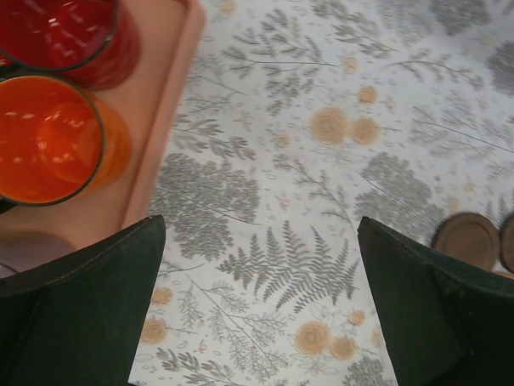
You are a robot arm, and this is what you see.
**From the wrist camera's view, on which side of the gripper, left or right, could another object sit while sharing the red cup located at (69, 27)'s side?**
left

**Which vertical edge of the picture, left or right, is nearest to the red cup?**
left

